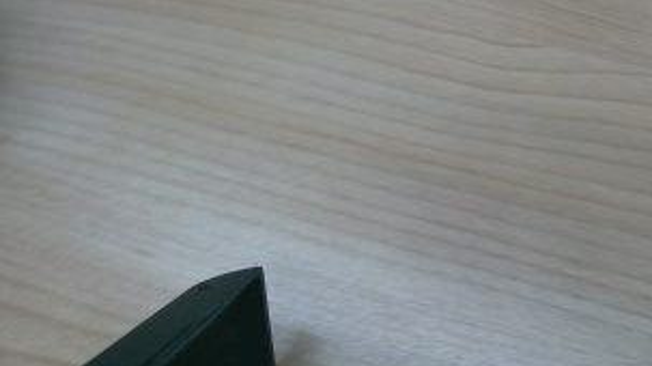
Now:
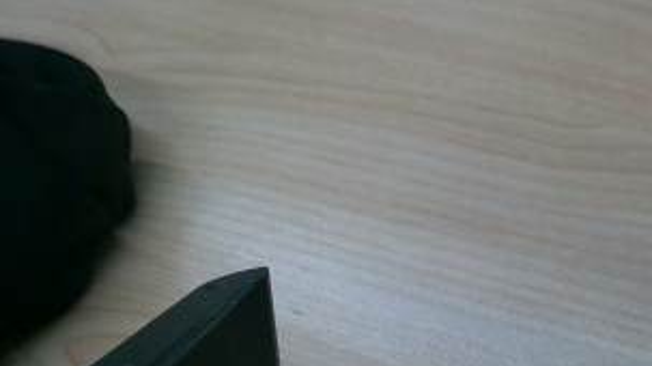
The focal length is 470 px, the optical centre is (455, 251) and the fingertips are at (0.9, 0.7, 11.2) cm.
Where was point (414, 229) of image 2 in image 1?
[305, 154]
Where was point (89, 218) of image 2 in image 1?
out of view
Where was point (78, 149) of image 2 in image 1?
out of view
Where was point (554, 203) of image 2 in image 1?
[481, 128]
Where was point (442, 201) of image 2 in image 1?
[343, 122]
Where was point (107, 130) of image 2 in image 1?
out of view
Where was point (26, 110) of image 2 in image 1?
out of view
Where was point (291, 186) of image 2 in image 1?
[153, 100]
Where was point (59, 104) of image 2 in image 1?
out of view
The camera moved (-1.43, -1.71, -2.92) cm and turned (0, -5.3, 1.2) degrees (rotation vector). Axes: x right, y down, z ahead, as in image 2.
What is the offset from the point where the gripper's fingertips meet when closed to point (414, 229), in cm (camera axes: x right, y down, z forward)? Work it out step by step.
In image 1: (305, 154)
Lens distortion: small
With the camera's turn undone = (305, 154) rotated by (0, 5.3, -1.2) degrees = (350, 159)
Disparity in y = 159 - 229 = -70 px
Pixels from centre = 159 - 251 = -92 px
Depth = (focal length · move down - pixels from centre · move ahead) / disparity = (470 · (-1.71) - (-92) · (-2.92)) / (-70) = (-803.7 - 268.64) / (-70) = -1072.34 / (-70) = 15.3 cm
Right of the camera = (x - centre x) · depth / focal length = (414 - 455) · 15.3 / 470 = -1.3 cm
Down from the camera = (y - centre y) · depth / focal length = (229 - 251) · 15.3 / 470 = -0.7 cm
From the fingertips = (right, down, depth) - fingertips = (-1.3, -0.7, 15.3) - (0.9, 0.7, 11.2) = (-2.2, -1.4, 4.1) cm
Is that point where the fingertips would close? no
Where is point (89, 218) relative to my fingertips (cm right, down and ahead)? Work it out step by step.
In image 1: out of view, so can't triangulate
Depth by eye ≈ 15.0 cm
Right of the camera = (x - centre x) · depth / focal length = (89 - 455) · 15.0 / 470 = -11.7 cm
Down from the camera = (y - centre y) · depth / focal length = (218 - 251) · 15.0 / 470 = -1.1 cm
From the fingertips = (right, down, depth) - fingertips = (-11.7, -1.1, 15.0) - (0.9, 0.7, 11.2) = (-12.6, -1.8, 3.8) cm
Is that point where the fingertips would close? no
